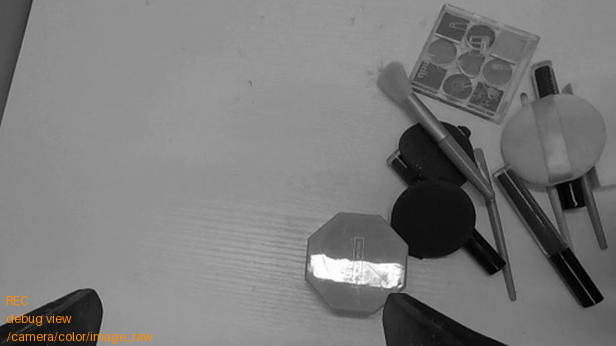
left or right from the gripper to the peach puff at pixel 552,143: Right.
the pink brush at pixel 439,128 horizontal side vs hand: Right.
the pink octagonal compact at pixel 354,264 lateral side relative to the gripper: Right.
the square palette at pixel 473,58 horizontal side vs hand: Right.
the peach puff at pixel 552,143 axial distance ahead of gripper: 16 centimeters.
